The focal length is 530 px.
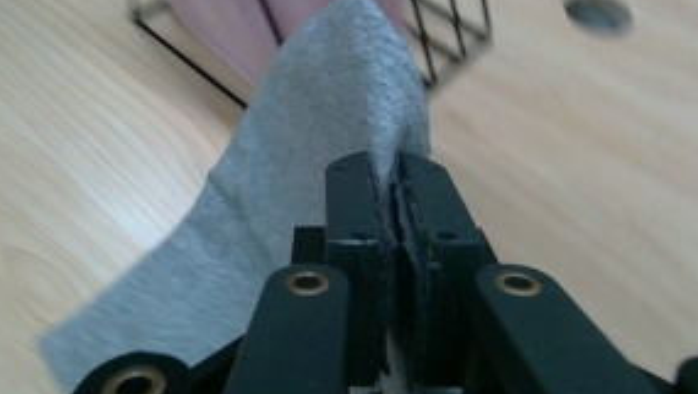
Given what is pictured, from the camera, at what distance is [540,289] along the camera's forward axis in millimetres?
70

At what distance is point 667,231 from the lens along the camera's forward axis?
0.943ft

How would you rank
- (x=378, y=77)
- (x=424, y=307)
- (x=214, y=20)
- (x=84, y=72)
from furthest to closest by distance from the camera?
(x=84, y=72)
(x=214, y=20)
(x=378, y=77)
(x=424, y=307)

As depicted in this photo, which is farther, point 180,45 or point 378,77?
point 180,45

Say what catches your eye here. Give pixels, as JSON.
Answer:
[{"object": "grey knit", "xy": [309, 138]}]

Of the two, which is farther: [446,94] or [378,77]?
[446,94]

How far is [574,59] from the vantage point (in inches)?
13.93

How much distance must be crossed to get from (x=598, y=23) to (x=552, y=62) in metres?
0.060

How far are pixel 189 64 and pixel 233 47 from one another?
0.244 ft

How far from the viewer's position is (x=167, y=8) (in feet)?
1.194

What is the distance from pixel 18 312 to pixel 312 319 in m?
0.241

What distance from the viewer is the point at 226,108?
0.319 metres

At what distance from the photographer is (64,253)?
265 millimetres

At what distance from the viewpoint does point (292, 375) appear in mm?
55

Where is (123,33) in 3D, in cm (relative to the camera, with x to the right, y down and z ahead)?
(-15.3, -11.1, 35.1)

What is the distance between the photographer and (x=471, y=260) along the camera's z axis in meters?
0.077

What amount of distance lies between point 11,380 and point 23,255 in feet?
0.201

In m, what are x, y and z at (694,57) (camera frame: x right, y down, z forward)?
(0.235, -0.095, 0.360)
